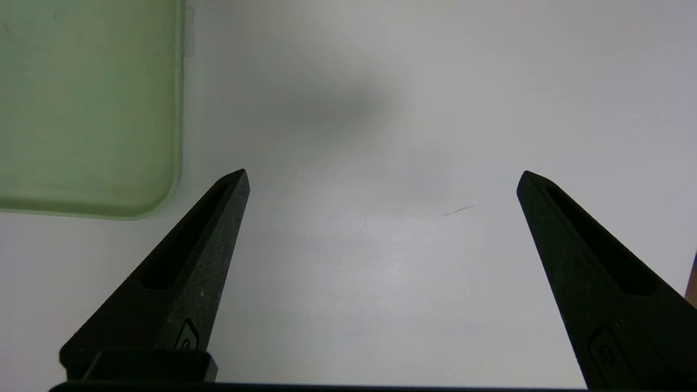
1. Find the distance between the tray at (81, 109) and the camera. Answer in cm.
23.0 cm
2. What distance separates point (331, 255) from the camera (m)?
0.260 m
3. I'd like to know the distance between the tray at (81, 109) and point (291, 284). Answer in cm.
18.4 cm
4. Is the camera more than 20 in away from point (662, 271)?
nope
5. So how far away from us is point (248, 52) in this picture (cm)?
23.3 cm
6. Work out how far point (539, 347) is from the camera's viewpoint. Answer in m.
0.286 m
